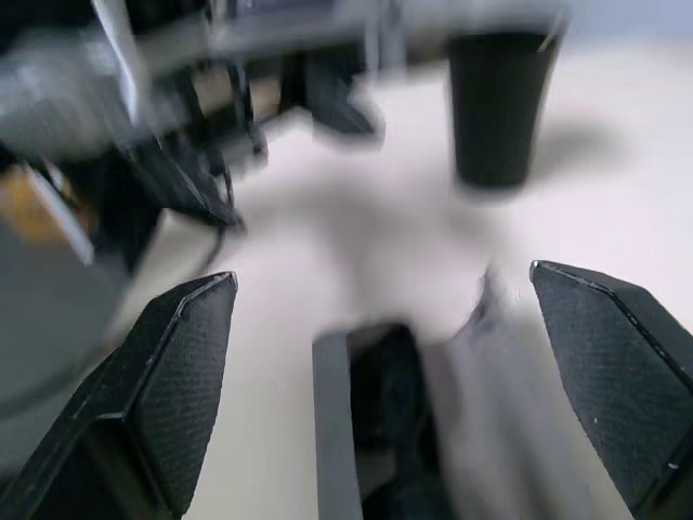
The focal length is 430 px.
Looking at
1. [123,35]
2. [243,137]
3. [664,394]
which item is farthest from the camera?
[243,137]

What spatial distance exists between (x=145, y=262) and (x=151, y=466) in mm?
342

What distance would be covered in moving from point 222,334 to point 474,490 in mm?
135

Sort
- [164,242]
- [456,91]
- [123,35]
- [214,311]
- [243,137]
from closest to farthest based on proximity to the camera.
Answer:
[214,311], [123,35], [243,137], [456,91], [164,242]

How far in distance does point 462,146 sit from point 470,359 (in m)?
0.186

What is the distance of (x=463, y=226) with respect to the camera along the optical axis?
32.2 cm

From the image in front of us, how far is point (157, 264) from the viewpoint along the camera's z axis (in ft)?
1.182

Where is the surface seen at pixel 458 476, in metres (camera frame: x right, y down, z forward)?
(0.049, 0.089, 0.174)

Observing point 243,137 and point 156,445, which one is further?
point 243,137

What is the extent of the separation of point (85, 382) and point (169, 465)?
1.8cm

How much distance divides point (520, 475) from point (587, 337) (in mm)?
120

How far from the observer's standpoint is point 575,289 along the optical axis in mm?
83

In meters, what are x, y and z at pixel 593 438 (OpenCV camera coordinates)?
(0.046, 0.032, 0.076)

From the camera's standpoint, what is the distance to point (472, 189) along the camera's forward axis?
1.162ft

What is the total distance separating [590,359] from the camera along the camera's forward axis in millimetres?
78

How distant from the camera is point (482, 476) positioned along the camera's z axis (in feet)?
0.565

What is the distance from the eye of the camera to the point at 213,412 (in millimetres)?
82

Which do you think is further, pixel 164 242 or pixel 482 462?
pixel 164 242

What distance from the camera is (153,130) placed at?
0.176 meters

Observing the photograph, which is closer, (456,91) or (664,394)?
(664,394)

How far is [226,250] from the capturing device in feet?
1.136

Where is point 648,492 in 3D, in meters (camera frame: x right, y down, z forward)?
(0.046, 0.035, 0.063)

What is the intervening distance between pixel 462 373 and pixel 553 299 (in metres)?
0.131
